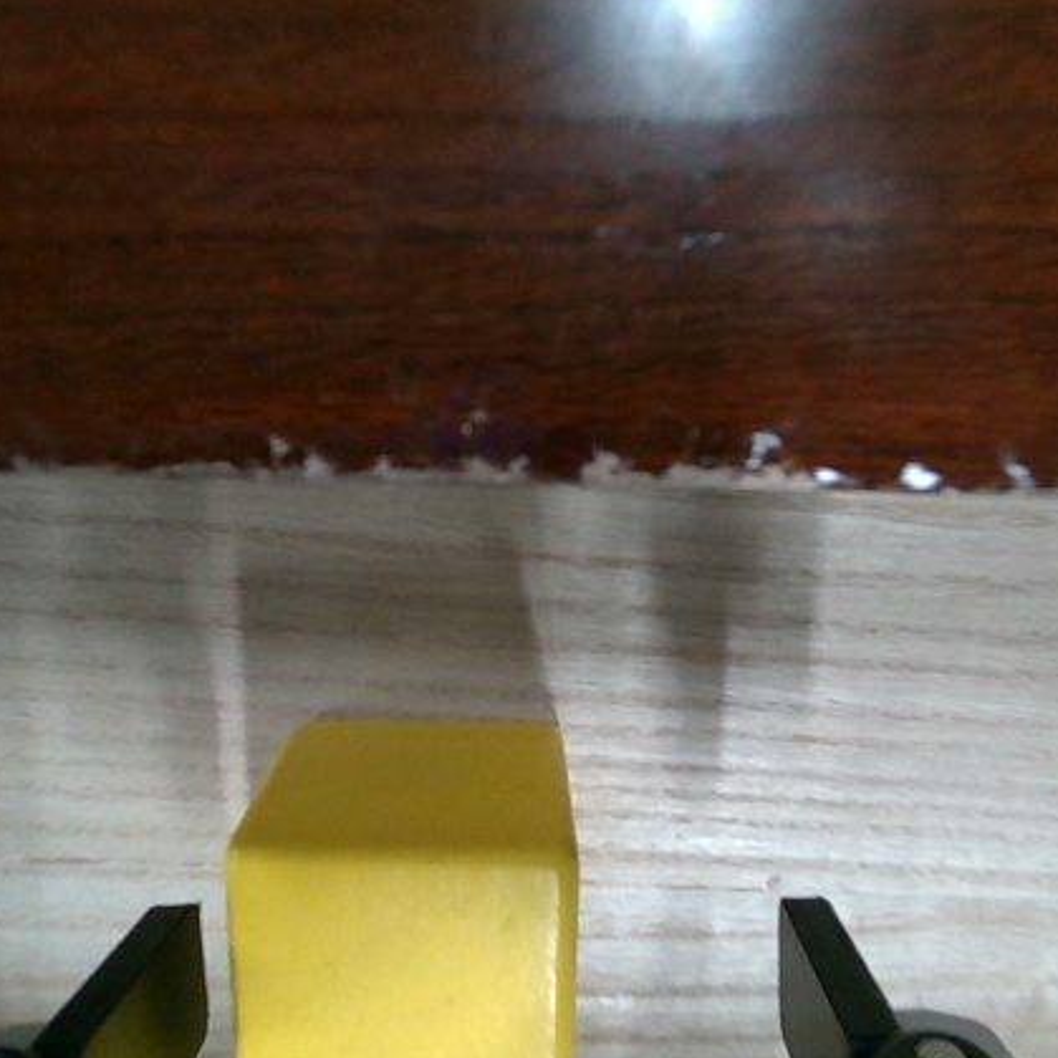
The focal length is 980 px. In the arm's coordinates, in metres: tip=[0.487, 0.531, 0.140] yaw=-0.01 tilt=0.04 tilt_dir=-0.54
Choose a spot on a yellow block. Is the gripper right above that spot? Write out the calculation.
Yellow block: pixel (407, 922)
Where the gripper would land: (492, 917)
Error right in the image ≈ -0.010 m
Error up in the image ≈ 0.015 m
Image right, in the arm's axes = (cos(yaw), sin(yaw)) = (cos(-0.01), sin(-0.01)) = (1.000, -0.010)
Image up, in the arm's axes = (-sin(yaw), cos(yaw)) = (0.010, 1.000)
Move = error right × image right + error up × image up = -0.010 × (1.000, -0.010) + 0.015 × (0.010, 1.000) = (-0.010, 0.015) m
Goal = tip + move = (0.487, 0.531) + (-0.010, 0.015) = (0.477, 0.546) m
Distance to move = √((-0.010)² + 0.015²) = 0.018 m
Lined up (within 0.02 m)? 0.018 < 0.02, so yes
